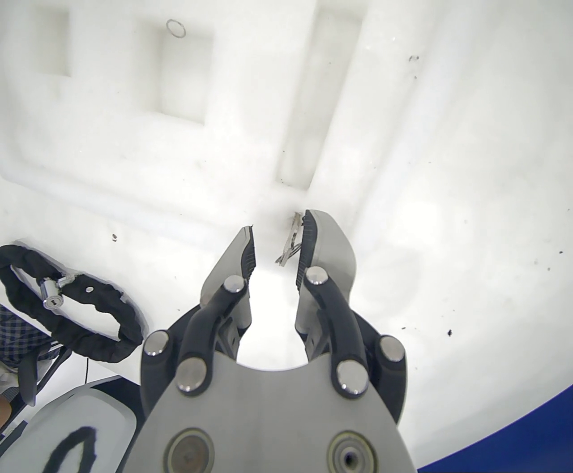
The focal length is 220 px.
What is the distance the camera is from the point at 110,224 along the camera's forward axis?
214mm

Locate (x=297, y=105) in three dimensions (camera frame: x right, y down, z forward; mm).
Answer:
(9, -68, 119)

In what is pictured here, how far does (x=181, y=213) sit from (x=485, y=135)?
213 mm

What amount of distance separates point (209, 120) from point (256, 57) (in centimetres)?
4.4

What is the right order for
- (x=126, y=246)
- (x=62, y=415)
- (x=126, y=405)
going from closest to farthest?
(x=126, y=246) < (x=62, y=415) < (x=126, y=405)

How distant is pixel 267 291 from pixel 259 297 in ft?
0.038

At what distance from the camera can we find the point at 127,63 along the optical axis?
12.3 centimetres

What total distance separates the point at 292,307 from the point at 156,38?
0.231 m

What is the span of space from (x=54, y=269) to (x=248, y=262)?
0.987ft

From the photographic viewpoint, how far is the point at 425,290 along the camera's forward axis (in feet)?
0.595

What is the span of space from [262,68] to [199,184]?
0.080 meters

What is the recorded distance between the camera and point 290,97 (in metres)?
0.117

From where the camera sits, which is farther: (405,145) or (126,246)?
(126,246)

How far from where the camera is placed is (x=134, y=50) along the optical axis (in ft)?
0.392

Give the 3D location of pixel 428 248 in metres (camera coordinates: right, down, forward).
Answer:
(0.119, 0.017, 0.166)

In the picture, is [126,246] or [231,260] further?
[126,246]

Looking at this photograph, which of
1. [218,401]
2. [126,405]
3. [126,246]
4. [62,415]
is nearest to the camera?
[218,401]

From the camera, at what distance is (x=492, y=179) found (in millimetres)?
137

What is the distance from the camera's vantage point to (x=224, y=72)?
0.385ft

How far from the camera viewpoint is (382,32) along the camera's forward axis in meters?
0.096

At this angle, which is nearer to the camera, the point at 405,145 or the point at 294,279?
the point at 405,145

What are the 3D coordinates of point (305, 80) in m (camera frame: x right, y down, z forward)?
(0.014, -0.079, 0.113)

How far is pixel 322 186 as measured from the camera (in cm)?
13.2
